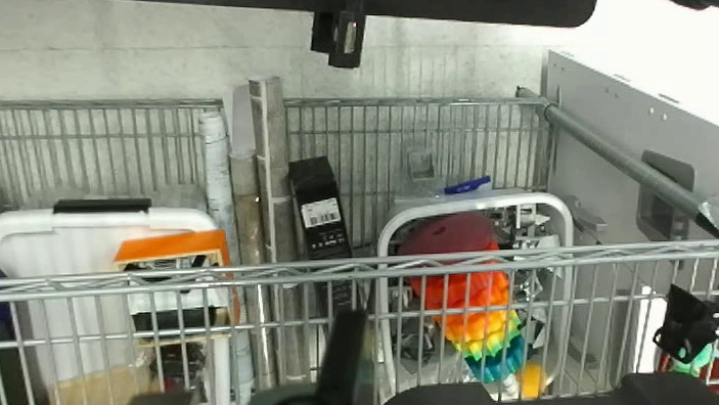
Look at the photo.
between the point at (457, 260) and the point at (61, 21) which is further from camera point at (61, 21)
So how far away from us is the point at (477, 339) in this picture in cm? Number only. 106.3
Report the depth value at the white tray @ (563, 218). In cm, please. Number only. 109.0
